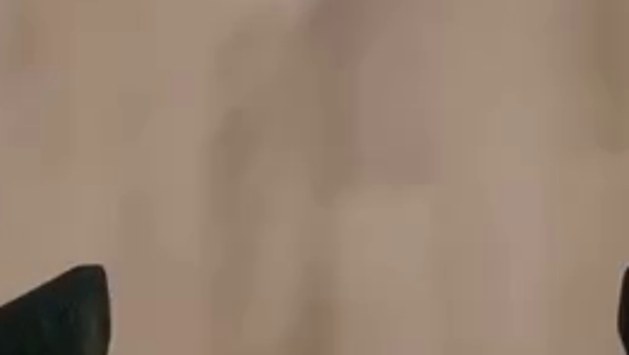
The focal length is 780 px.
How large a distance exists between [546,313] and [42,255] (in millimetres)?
215

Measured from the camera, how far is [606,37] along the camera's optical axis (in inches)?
13.89

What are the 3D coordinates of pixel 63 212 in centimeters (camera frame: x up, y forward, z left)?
(-1.5, 33.5, 10.8)

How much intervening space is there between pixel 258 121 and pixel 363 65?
0.174 ft

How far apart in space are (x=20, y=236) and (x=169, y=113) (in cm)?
8.2

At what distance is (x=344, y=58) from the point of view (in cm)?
34.8

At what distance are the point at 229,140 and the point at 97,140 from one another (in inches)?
2.26

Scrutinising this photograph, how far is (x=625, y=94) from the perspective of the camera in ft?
1.144

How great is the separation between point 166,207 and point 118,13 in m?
0.091

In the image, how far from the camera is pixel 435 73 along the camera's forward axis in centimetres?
34.8

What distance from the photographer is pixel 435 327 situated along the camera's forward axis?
33.1cm

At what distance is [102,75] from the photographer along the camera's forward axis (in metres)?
0.344

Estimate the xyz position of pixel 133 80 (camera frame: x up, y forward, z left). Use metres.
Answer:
(0.043, 0.344, 0.080)

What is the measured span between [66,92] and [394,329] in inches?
6.93

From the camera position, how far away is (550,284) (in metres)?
0.335

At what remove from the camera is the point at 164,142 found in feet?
1.117

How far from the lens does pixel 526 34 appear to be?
352 millimetres

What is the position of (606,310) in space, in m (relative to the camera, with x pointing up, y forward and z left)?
(-0.056, 0.334, -0.124)
